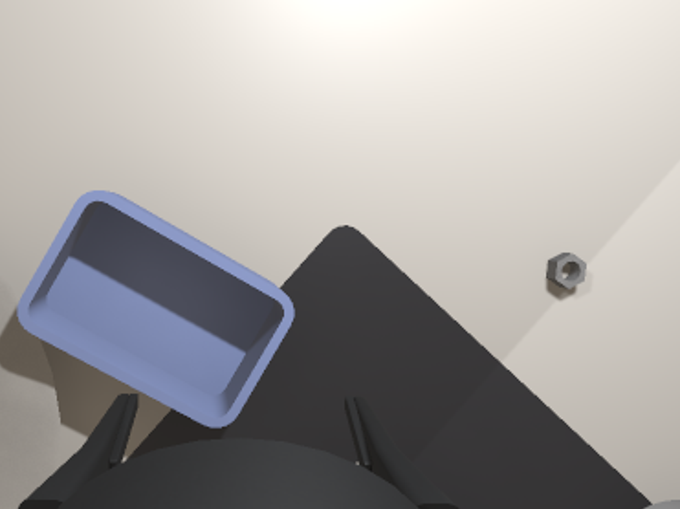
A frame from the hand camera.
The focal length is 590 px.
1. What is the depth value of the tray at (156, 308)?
28.0cm
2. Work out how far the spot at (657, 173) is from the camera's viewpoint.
34.4cm
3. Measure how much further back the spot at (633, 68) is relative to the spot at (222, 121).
5.1cm
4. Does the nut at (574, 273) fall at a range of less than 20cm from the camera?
No
